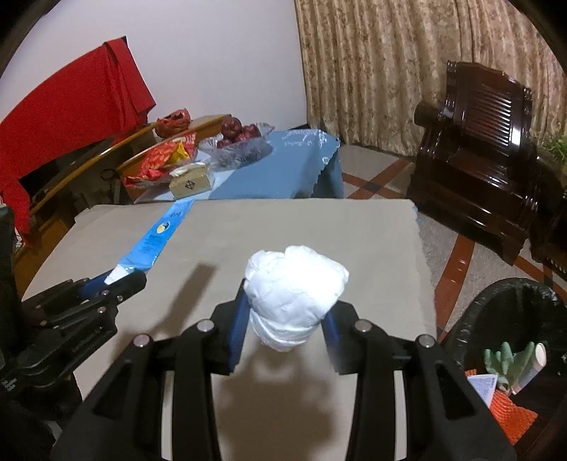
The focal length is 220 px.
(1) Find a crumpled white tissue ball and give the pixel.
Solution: (296,291)
